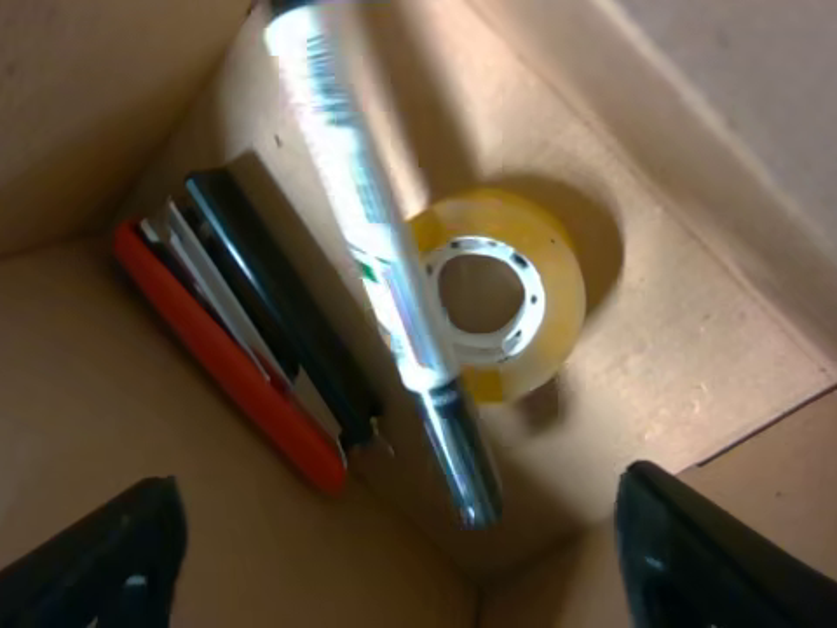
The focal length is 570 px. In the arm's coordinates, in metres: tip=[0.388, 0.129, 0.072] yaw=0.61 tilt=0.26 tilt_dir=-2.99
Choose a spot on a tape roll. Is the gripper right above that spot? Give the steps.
Tape roll: pixel (485, 224)
Where the gripper would land: (434, 384)
Offset right in the image ≈ 0.010 m
Offset up in the image ≈ 0.038 m
Image right, in the arm's axes = (cos(yaw), sin(yaw)) = (cos(0.61), sin(0.61)) = (0.820, 0.573)
Image up, in the arm's axes = (-sin(yaw), cos(yaw)) = (-0.573, 0.820)
Move = offset right * image right + offset up * image up = 0.010 * (0.820, 0.573) + 0.038 * (-0.573, 0.820) = (-0.014, 0.037) m
Target = tip + move = (0.388, 0.129) + (-0.014, 0.037) = (0.374, 0.166) m
Length of the move = sqrt((-0.014)^2 + 0.037^2) = 0.040 m
Lined up (within 0.02 m)? 0.040 >= 0.02, so no
